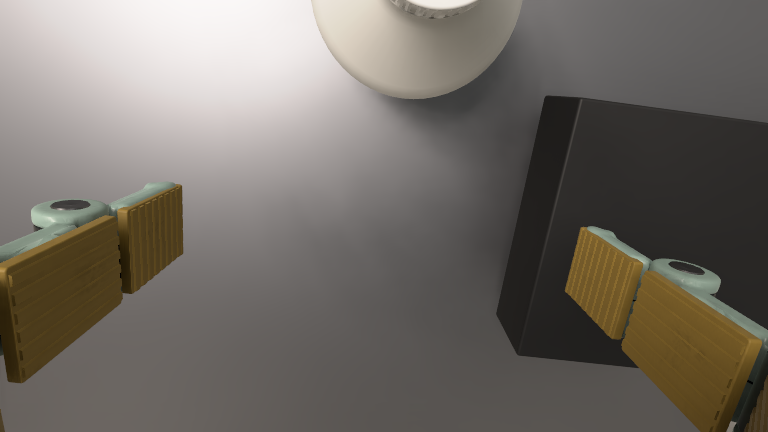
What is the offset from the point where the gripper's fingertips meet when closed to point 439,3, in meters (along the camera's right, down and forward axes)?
(0.018, -0.077, -0.061)

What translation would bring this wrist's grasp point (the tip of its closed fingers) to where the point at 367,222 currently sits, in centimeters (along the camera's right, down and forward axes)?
(-1.4, -0.5, 18.9)

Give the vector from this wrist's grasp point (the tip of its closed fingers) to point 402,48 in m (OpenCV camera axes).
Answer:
(0.009, -0.085, -0.003)

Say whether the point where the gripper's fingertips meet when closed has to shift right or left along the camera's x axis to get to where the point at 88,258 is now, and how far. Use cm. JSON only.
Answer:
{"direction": "left", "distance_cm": 8.7}

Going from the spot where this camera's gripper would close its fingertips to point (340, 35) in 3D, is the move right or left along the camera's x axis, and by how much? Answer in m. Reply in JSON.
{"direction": "left", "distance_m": 0.020}

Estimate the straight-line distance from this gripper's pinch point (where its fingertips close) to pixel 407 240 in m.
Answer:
0.196

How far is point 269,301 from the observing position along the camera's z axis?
1.343ft

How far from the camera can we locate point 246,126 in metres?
0.364

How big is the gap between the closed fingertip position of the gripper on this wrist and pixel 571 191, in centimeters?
14.7

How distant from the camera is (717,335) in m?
0.120

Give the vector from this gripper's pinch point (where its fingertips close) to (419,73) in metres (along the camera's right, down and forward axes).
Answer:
(0.018, -0.079, 0.014)

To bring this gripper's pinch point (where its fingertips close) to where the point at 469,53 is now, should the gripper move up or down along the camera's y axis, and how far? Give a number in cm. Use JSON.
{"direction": "up", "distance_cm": 8.7}

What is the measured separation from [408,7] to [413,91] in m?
0.084

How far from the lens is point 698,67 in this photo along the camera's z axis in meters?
0.356

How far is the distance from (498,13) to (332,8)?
0.251 feet

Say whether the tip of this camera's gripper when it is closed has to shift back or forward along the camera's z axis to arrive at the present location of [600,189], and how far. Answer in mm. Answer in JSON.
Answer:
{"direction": "forward", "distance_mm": 80}

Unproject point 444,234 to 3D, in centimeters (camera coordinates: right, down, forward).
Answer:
(5.4, 1.6, 39.3)

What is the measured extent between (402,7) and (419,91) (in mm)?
77

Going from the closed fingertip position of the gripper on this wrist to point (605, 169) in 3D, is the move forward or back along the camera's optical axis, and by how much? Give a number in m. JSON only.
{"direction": "forward", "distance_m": 0.077}

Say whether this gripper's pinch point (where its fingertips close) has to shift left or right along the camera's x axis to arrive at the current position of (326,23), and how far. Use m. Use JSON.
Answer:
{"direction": "left", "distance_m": 0.027}
